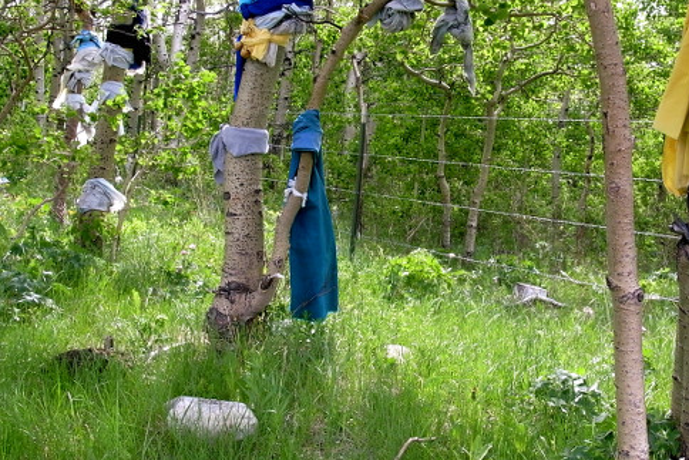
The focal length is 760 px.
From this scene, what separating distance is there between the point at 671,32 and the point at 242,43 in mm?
13163

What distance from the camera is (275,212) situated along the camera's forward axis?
9832 mm

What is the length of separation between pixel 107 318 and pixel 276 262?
3.63 feet

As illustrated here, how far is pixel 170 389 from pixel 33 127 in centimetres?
257

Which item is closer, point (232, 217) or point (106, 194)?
point (232, 217)

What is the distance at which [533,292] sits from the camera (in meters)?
6.76

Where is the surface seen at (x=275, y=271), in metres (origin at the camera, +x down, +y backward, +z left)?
(0.22, -4.07, 0.36)

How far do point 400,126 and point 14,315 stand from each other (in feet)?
30.2

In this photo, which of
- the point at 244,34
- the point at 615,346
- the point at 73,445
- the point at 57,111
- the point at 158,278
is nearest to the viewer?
the point at 615,346

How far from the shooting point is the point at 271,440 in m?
2.90

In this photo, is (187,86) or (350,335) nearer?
(350,335)

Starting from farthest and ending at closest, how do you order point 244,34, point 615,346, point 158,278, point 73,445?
point 158,278
point 244,34
point 73,445
point 615,346

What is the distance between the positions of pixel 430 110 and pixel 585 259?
3659 mm

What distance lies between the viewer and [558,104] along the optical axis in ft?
56.7

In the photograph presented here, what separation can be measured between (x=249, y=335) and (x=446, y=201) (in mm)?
7829

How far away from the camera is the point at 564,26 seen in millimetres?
8459

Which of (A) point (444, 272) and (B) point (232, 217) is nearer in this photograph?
(B) point (232, 217)

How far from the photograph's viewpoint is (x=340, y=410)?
324 cm

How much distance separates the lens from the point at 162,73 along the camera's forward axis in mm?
6613

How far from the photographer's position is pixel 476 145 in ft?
44.0

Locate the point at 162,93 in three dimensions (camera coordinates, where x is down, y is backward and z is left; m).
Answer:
(-1.09, -6.22, 1.44)

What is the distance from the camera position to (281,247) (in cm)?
411

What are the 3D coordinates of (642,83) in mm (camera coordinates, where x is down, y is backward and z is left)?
(-2292, -11423, -4657)
